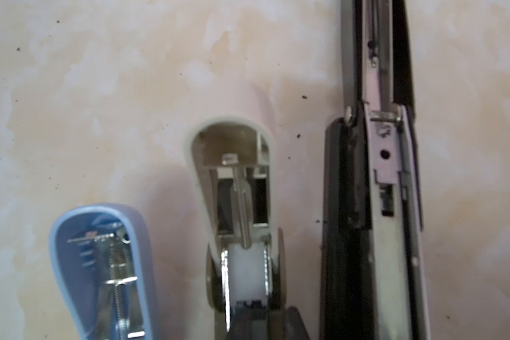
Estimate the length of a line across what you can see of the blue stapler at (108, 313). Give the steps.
Actual span ≈ 2.6 cm
Edges: (73, 319), (156, 306)
Span in the image = √((156 − 73)² + (319 − 306)²) = 84 px
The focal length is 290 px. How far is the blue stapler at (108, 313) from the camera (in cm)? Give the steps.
Depth = focal length × actual span / span in the image = 290 × 2.6 / 84 = 9.0 cm
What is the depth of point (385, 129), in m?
0.11
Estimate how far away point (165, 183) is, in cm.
12.9
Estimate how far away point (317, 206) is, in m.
0.13
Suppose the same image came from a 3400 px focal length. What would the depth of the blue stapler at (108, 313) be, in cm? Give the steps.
Depth = focal length × actual span / span in the image = 3400 × 2.6 / 84 = 105.2 cm
